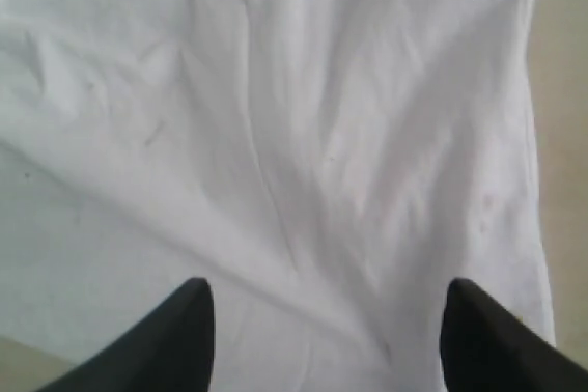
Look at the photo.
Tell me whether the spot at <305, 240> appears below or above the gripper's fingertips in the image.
above
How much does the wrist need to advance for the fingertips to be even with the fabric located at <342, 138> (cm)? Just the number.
11.3
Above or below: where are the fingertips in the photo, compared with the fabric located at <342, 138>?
below
